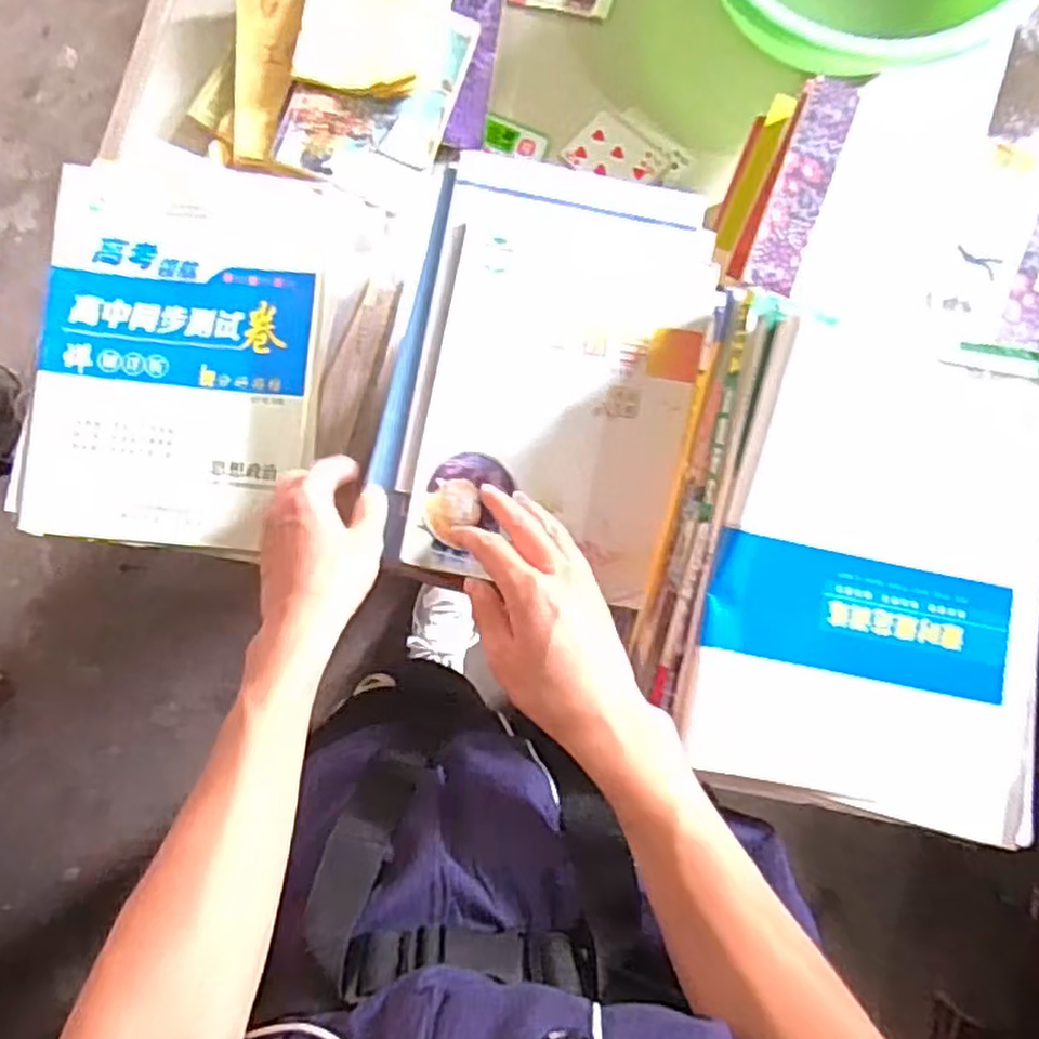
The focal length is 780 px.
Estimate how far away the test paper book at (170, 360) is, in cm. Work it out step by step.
Opposite edges: (201, 175), (158, 547)
True span ≈ 29.3 cm
Span in pixels = √((201 − 158)² + (547 − 175)²) = 374 px
Distance from the camera = focal length × true span ÷ span in pixels = 780 × 29.3 ÷ 374 = 61.1 cm
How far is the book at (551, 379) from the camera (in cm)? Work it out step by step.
Opposite edges: (552, 164), (471, 577)
True span ≈ 30.2 cm
Span in pixels = √((552 − 471)² + (577 − 164)²) = 421 px
Distance from the camera = focal length × true span ÷ span in pixels = 780 × 30.2 ÷ 421 = 56.0 cm
